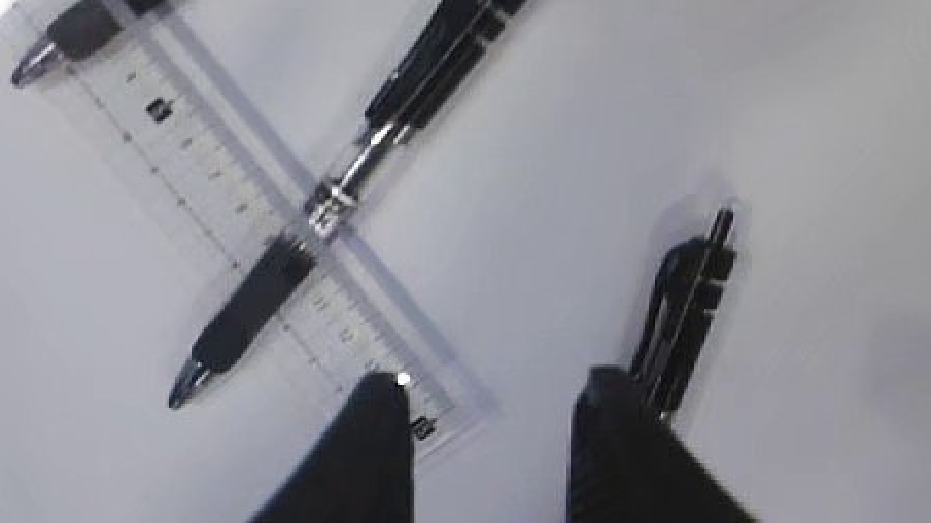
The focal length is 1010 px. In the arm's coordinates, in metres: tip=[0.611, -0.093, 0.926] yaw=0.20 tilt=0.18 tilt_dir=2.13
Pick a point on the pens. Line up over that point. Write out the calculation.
Pens: at (429, 83)
Going straight down, the gripper lands at: (505, 152)
Error right in the picture: about -0.019 m
Error up in the picture: about 0.018 m
Picture right, in the arm's axes = (cos(yaw), sin(yaw)) = (cos(0.20), sin(0.20)) = (0.980, 0.199)
Picture up, in the arm's axes = (-sin(yaw), cos(yaw)) = (-0.199, 0.980)
Move = error right * picture right + error up * picture up = -0.019 * (0.980, 0.199) + 0.018 * (-0.199, 0.980) = (-0.022, 0.014) m
Goal = tip + move = (0.611, -0.093) + (-0.022, 0.014) = (0.589, -0.079) m
Length of the move = sqrt((-0.022)^2 + 0.014^2) = 0.026 m
Lined up before the move (within 0.02 m)? 0.026 >= 0.02, so no
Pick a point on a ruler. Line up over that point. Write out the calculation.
Ruler: at (231, 165)
Going straight down, the gripper lands at: (505, 152)
Error right in the picture: about -0.067 m
Error up in the picture: about -0.002 m
Picture right, in the arm's axes = (cos(yaw), sin(yaw)) = (cos(0.20), sin(0.20)) = (0.980, 0.199)
Picture up, in the arm's axes = (-sin(yaw), cos(yaw)) = (-0.199, 0.980)
Move = error right * picture right + error up * picture up = -0.067 * (0.980, 0.199) + (-0.002) * (-0.199, 0.980) = (-0.065, -0.015) m
Goal = tip + move = (0.611, -0.093) + (-0.065, -0.015) = (0.546, -0.108) m
Length of the move = sqrt((-0.065)^2 + (-0.015)^2) = 0.067 m
Lined up before the move (within 0.02 m)? 0.067 >= 0.02, so no
